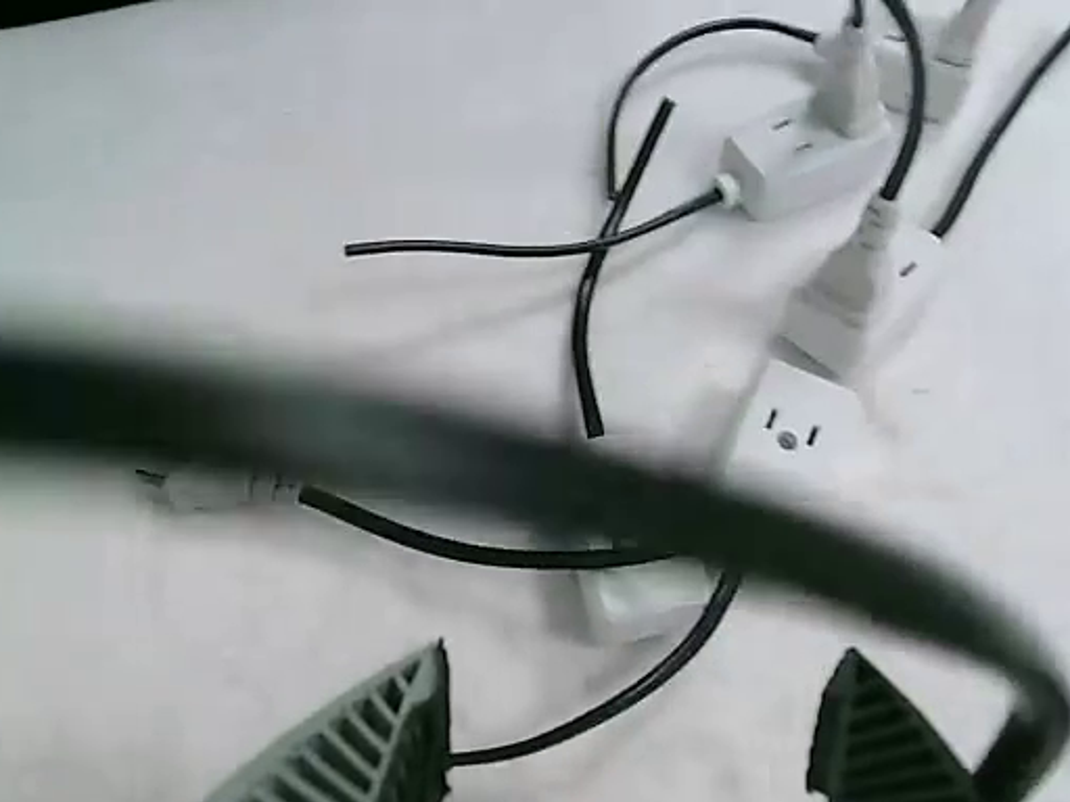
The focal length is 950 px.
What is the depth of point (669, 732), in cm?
22.4
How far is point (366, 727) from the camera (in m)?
0.110
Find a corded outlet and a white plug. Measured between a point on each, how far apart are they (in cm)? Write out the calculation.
Corded outlet: pixel (784, 161), depth ≈ 27.6 cm
White plug: pixel (868, 291), depth ≈ 25.1 cm
Offset across the image ≈ 4.5 cm
Depth offset = 27.6 − 25.1 = 2.5 cm
Straight-line distance = √(offset across the image² + depth offset²) = √(4.5² + 2.5²) = 5.1 cm
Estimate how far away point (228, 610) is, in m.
0.236
